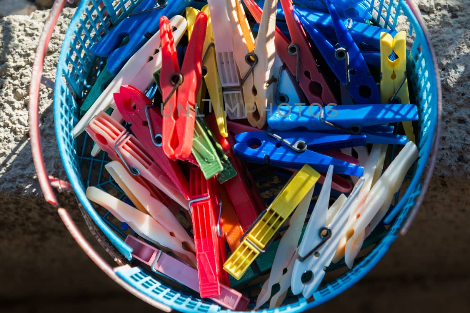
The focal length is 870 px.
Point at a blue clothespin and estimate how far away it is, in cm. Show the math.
Location: (342, 117)
Edges: (267, 120), (418, 115)
Size in pixels = √((418 - 267)² + (120 - 115)²) = 151 px
Physical size ≈ 7.4 cm
Depth = focal length × physical size / size in pixels = 870 × 7.4 / 151 = 42.6 cm
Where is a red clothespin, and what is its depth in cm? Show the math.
Location: (180, 88)
Edges: (175, 159), (198, 12)
Size in pixels = √((198 - 175)² + (159 - 12)²) = 149 px
Physical size ≈ 7.2 cm
Depth = focal length × physical size / size in pixels = 870 × 7.2 / 149 = 42.0 cm
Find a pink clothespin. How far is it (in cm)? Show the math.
Location: (148, 130)
Edges: (122, 86), (189, 198)
Size in pixels = √((189 - 122)² + (198 - 86)²) = 131 px
Physical size ≈ 6.5 cm
Depth = focal length × physical size / size in pixels = 870 × 6.5 / 131 = 43.2 cm
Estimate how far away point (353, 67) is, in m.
0.435
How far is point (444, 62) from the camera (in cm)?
46.9
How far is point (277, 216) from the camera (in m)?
0.421
